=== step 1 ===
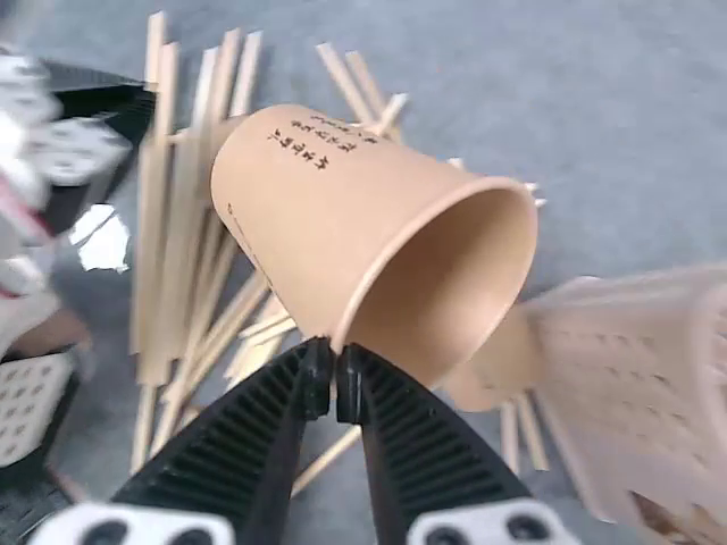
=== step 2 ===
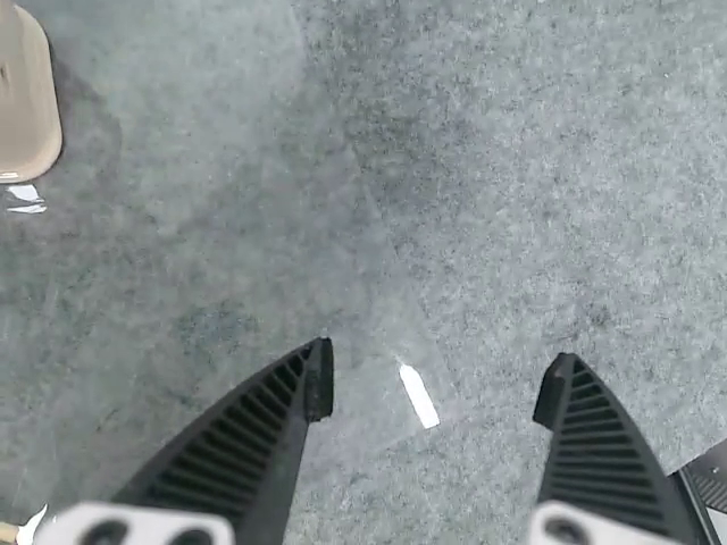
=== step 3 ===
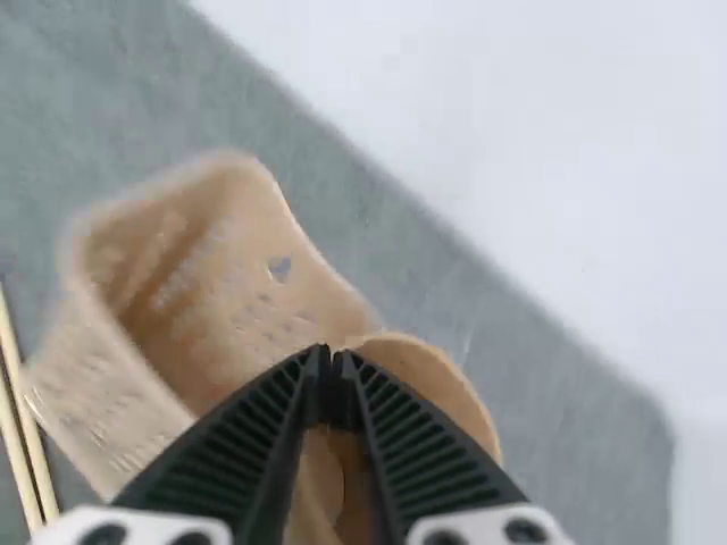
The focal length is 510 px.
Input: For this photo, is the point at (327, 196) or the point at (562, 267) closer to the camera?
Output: Pretty sure it's the point at (327, 196).
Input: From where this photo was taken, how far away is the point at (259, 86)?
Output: It's about 16.4 inches away.
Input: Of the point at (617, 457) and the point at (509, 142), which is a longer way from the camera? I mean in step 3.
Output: The point at (617, 457) is the farther one.
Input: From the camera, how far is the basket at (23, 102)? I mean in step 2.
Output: 7.9 inches or so.
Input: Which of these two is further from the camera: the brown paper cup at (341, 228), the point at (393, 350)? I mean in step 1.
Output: The more distant is the point at (393, 350).
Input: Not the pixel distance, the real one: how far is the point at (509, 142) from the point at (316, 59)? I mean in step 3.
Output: Best guess: 6.6 inches.
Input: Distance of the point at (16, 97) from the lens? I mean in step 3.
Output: Roughly 12.0 inches.
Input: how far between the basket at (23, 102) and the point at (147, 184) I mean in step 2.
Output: They're about 2.1 inches apart.
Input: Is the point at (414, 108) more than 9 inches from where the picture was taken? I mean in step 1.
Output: yes
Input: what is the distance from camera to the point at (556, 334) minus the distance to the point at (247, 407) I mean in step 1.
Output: The point at (556, 334) sits 6.7 inches further back.
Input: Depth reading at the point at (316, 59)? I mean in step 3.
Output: 16.0 inches from the camera.
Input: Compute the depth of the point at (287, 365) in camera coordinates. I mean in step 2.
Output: 4.6 inches from the camera.
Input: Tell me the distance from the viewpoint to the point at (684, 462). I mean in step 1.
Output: I'd estimate 8.3 inches.
